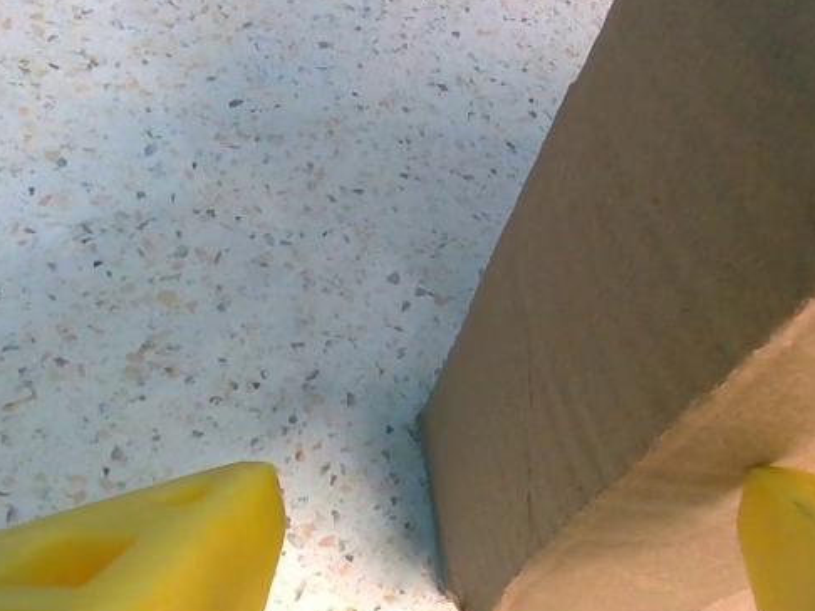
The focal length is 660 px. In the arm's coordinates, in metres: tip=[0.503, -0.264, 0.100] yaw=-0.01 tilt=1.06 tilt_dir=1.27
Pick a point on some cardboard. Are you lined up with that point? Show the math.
Cardboard: pixel (763, 259)
Spot straight below the gripper: (358, 549)
Error right in the image ≈ 0.002 m
Error up in the image ≈ 0.015 m
Image right, in the arm's axes = (cos(yaw), sin(yaw)) = (cos(-0.01), sin(-0.01)) = (1.000, -0.010)
Image up, in the arm's axes = (-sin(yaw), cos(yaw)) = (0.010, 1.000)
Move = error right * image right + error up * image up = 0.002 * (1.000, -0.010) + 0.015 * (0.010, 1.000) = (0.002, 0.015) m
Target = tip + move = (0.503, -0.264) + (0.002, 0.015) = (0.505, -0.249) m
Distance to move = sqrt(0.002^2 + 0.015^2) = 0.015 m
Lined up (within 0.02 m)? 0.015 < 0.02, so yes
